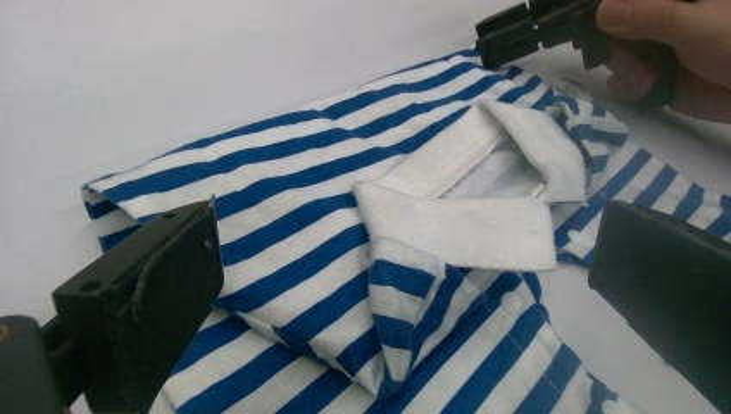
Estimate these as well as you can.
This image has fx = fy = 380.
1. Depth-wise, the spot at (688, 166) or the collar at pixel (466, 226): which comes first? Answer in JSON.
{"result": "collar at pixel (466, 226)"}
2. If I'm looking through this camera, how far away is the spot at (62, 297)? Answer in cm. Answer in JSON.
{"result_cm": 5.5}
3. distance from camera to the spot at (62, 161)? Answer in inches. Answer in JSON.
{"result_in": 6.9}
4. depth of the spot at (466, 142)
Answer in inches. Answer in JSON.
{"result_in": 8.6}
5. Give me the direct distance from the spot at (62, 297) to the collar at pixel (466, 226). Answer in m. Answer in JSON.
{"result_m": 0.149}
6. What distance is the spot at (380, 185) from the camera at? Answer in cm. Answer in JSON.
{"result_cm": 18.2}
